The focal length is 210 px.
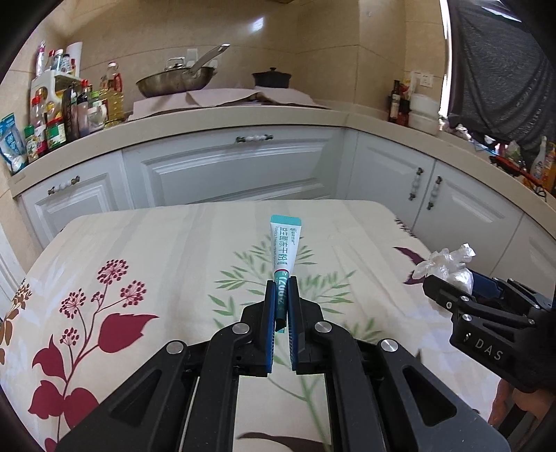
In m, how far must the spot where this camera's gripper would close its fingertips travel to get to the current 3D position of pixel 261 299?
0.11

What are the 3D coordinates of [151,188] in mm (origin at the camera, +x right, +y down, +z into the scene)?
(-376, -129, 527)

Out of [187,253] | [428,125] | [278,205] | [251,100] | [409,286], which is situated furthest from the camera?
[428,125]

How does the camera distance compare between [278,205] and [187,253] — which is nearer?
[187,253]

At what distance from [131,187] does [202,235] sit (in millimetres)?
369

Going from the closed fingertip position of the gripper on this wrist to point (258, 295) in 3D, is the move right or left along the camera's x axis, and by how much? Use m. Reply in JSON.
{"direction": "left", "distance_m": 0.025}

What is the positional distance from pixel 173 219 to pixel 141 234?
2.63 inches

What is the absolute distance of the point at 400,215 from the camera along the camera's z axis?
698mm

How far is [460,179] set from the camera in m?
0.46

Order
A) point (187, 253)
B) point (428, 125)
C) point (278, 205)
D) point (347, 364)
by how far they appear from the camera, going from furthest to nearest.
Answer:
point (428, 125), point (278, 205), point (187, 253), point (347, 364)

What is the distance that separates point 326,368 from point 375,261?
260mm

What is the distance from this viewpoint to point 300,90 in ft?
3.50

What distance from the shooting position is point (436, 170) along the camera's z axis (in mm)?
523

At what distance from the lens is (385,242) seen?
0.33 meters

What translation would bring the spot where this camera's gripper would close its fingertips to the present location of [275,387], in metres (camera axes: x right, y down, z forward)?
(-0.004, 0.098, 0.019)

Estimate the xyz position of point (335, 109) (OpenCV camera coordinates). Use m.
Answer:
(0.269, -0.619, 0.910)

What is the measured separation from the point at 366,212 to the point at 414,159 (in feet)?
1.24

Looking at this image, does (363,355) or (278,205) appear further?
(278,205)

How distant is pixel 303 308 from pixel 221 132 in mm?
591

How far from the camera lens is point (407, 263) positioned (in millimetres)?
287

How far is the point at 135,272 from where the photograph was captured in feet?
0.80

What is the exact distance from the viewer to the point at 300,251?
302 mm

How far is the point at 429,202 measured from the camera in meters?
0.57

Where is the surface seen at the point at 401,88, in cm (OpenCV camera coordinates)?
(61.1, -73.5, 76.7)

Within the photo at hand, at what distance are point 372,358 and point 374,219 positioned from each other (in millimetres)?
367

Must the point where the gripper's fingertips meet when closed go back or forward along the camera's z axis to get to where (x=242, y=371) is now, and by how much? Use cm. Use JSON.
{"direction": "back", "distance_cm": 6.9}

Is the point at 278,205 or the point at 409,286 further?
the point at 278,205
